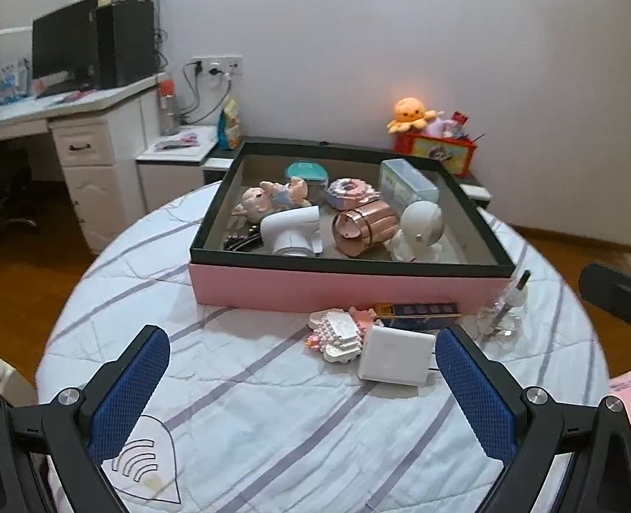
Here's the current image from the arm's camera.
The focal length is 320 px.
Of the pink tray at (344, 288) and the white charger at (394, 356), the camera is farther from the pink tray.
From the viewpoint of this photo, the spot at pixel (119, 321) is 23.3 cm away.
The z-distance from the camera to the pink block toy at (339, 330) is 23.2 cm.
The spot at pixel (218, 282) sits 25.0 cm from the camera.
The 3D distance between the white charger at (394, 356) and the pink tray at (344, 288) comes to 6.8 cm.
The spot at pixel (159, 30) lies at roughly 109.6 cm from the camera.
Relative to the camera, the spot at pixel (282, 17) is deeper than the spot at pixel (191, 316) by 84.2 cm.
